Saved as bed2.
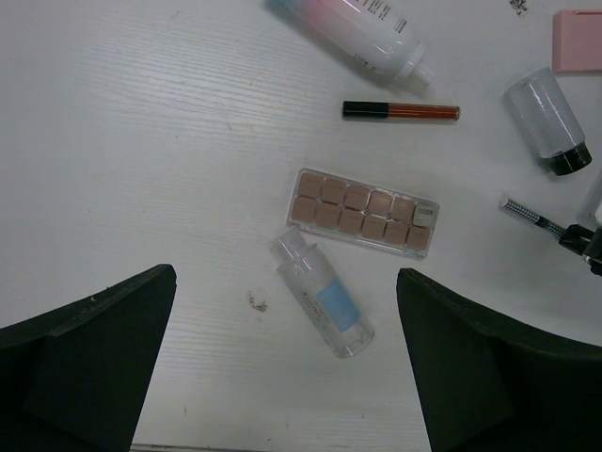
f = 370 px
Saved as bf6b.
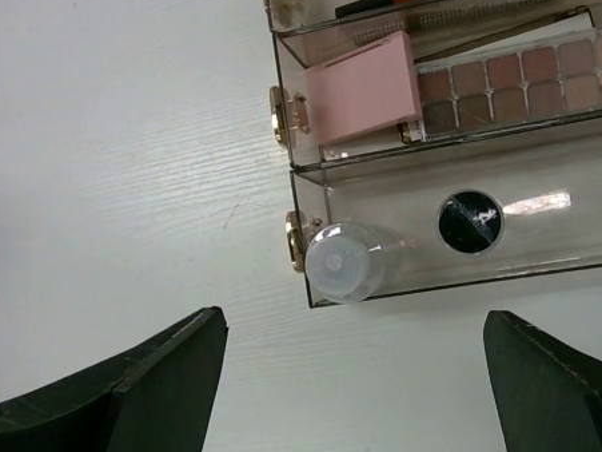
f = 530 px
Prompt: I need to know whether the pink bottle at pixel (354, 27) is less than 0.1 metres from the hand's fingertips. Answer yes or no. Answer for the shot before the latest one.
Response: no

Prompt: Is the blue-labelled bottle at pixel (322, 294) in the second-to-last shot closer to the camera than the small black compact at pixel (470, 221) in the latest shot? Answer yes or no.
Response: no

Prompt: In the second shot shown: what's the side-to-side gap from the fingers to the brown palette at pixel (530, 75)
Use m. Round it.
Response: 0.10 to the right

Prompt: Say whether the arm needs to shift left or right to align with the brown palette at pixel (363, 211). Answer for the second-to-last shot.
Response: right

